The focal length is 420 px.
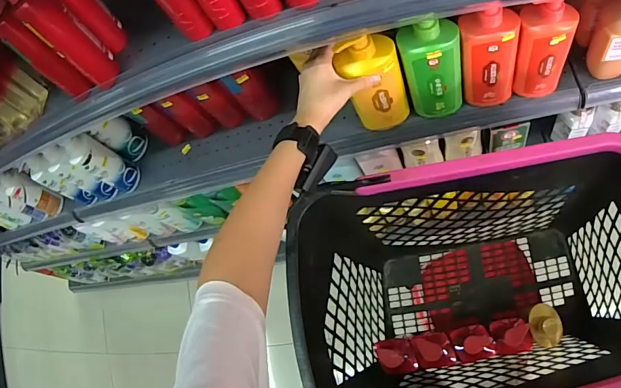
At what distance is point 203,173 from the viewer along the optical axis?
867 millimetres

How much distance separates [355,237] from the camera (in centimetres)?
74.4

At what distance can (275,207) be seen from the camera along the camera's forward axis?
1.477 feet

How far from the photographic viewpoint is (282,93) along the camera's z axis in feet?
2.70

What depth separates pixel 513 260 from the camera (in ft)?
2.89

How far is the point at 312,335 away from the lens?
592 millimetres

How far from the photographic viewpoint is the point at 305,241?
2.011 ft

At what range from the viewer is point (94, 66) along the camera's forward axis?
49.8 centimetres

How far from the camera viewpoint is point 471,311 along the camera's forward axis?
87.1 centimetres
